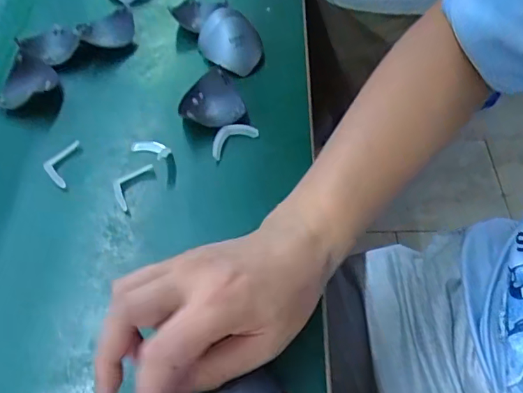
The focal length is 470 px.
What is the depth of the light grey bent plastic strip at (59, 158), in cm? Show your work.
Opposite edges: (77, 140), (62, 189)
Actual size ≈ 4.4 cm
Size in pixels = √((77 - 62)² + (189 - 140)²) = 51 px
Distance = focal length × actual size / size in pixels = 470 × 4.4 / 51 = 40.5 cm
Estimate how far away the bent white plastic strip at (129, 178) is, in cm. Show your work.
Opposite edges: (152, 164), (124, 212)
Actual size ≈ 4.6 cm
Size in pixels = √((152 - 124)² + (212 - 164)²) = 56 px
Distance = focal length × actual size / size in pixels = 470 × 4.6 / 56 = 38.6 cm
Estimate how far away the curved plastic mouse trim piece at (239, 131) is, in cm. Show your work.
Opposite edges: (212, 156), (257, 129)
Actual size ≈ 4.6 cm
Size in pixels = √((257 - 212)² + (156 - 129)²) = 52 px
Distance = focal length × actual size / size in pixels = 470 × 4.6 / 52 = 41.6 cm
